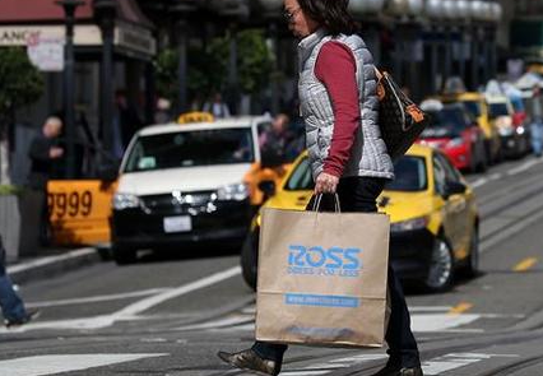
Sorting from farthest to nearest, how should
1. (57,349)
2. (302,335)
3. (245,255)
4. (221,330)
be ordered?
(245,255) > (221,330) > (57,349) > (302,335)

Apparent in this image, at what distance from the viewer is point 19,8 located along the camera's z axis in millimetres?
40459

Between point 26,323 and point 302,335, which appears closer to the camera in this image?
point 302,335

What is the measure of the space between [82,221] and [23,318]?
10.1 meters

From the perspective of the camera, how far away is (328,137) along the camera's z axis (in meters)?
9.86

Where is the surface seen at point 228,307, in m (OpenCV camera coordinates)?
(-0.41, 1.14, 20.88)

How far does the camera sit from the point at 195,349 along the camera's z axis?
13.9 meters

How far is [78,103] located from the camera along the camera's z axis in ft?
142

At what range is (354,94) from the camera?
980 cm

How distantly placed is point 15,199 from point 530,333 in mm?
10423

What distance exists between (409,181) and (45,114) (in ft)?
71.1

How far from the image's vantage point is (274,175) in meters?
27.3

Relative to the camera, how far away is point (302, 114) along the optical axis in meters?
10.0

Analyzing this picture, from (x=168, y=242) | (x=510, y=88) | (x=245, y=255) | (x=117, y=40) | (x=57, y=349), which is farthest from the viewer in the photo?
(x=510, y=88)

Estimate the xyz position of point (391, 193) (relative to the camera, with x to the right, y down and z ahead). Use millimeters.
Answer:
(1234, 52, 22556)

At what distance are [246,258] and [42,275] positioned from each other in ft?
14.6

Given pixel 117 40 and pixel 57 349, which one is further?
pixel 117 40

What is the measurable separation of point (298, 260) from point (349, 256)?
8.9 inches

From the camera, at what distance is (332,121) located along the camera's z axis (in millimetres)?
9886

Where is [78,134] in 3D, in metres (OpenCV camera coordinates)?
(-2.97, -0.82, 33.79)

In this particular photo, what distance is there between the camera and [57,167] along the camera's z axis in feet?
104

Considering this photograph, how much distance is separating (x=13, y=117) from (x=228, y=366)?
77.2 feet

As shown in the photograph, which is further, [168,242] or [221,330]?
[168,242]
